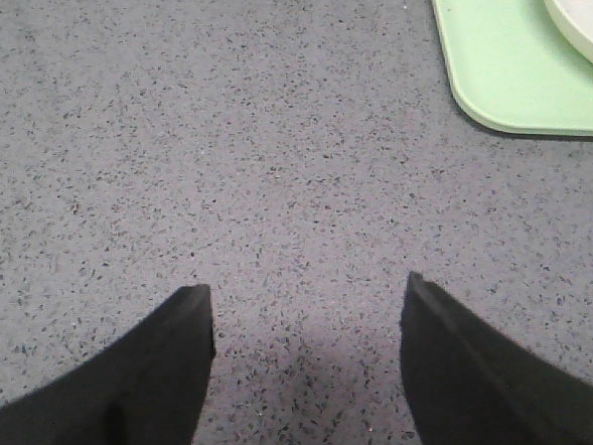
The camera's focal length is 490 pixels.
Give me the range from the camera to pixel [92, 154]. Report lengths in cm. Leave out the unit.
27.0

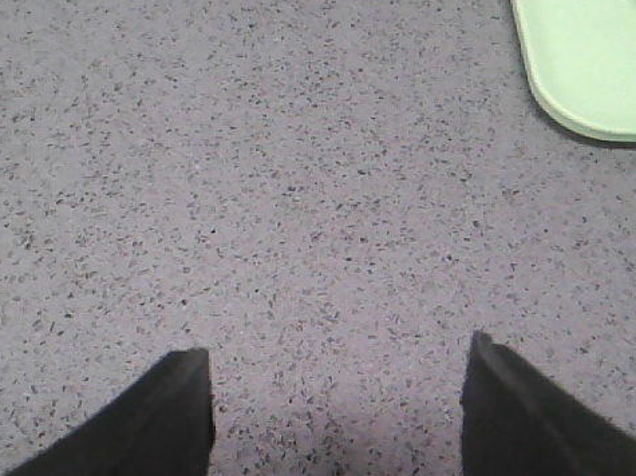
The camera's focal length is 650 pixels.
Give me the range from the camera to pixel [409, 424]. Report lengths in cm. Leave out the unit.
22.7

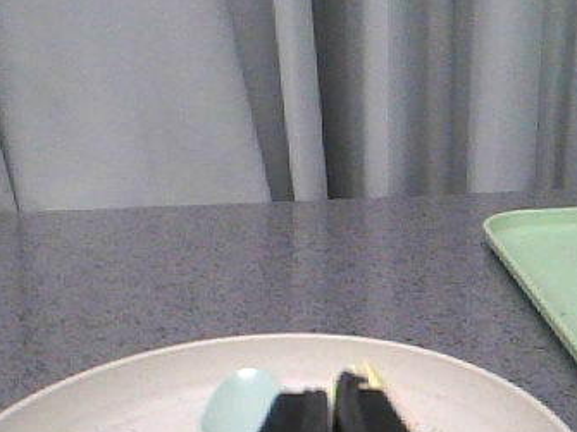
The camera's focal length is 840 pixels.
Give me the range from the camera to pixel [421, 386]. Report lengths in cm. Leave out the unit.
31.9

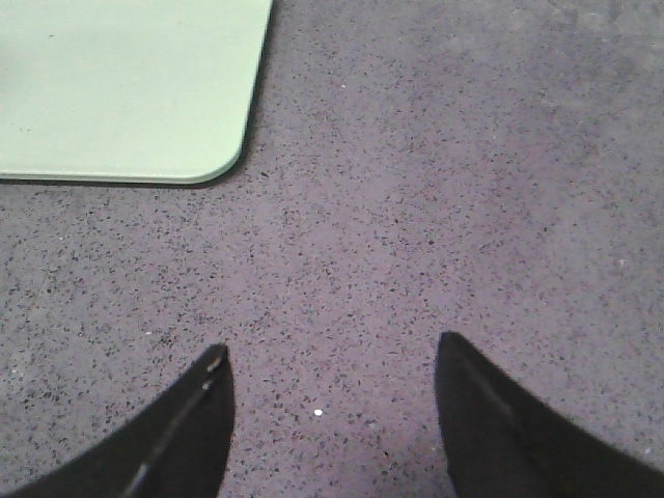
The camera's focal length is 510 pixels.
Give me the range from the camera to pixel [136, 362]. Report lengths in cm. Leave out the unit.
27.8

